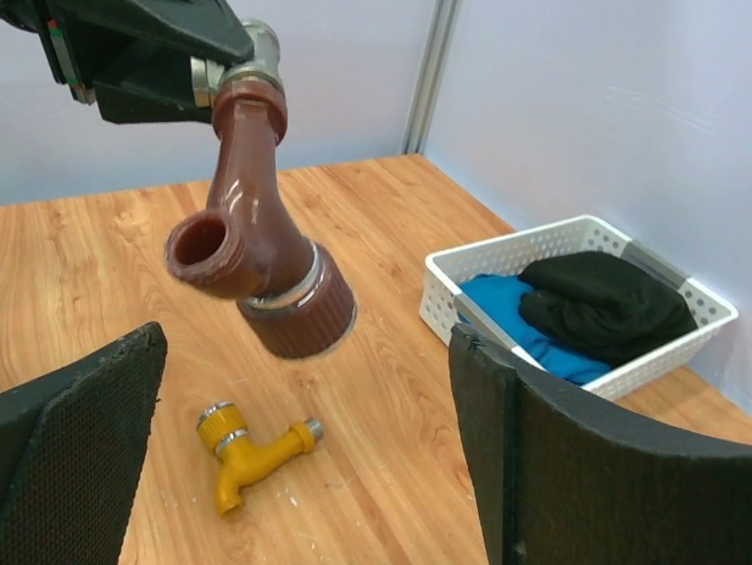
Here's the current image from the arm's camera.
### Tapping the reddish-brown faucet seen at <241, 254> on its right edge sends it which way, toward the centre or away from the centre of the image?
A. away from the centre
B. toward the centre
A

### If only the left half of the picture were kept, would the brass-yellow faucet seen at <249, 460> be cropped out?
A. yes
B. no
B

